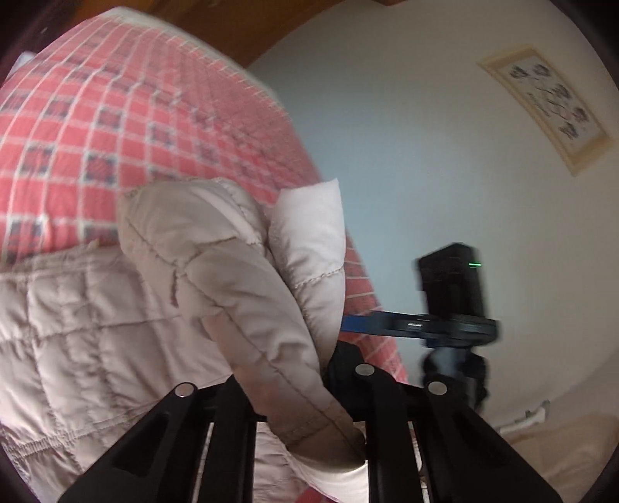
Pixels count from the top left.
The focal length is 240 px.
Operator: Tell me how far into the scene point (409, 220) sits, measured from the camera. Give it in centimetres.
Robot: 107.0 centimetres
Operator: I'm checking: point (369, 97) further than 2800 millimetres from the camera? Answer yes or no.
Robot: No
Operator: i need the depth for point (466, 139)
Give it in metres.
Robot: 0.880 metres
